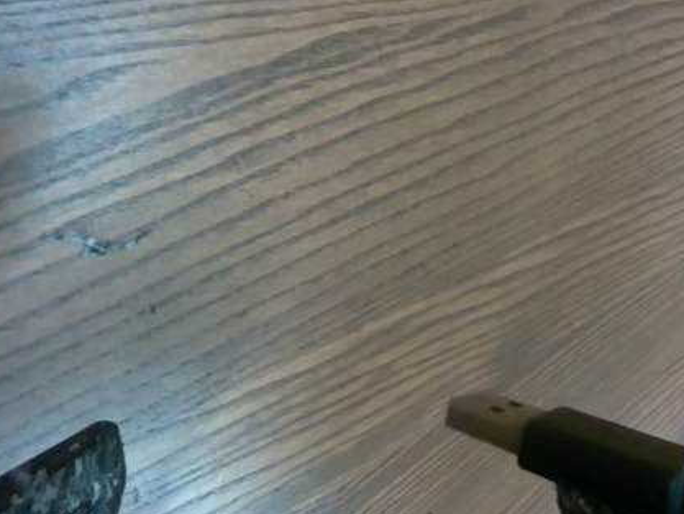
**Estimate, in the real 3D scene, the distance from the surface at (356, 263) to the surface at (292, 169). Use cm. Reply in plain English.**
The vector from the surface at (356, 263) to the surface at (292, 169) has a length of 5.0cm.

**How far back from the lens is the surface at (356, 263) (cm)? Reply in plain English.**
The surface at (356, 263) has a depth from the camera of 22.6cm.

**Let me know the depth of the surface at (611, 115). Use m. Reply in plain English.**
The depth of the surface at (611, 115) is 0.312m.

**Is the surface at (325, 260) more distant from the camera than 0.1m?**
yes

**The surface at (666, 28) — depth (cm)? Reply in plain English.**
The surface at (666, 28) lies at roughly 32.9cm from the camera.

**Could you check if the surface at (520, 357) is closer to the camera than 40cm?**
yes

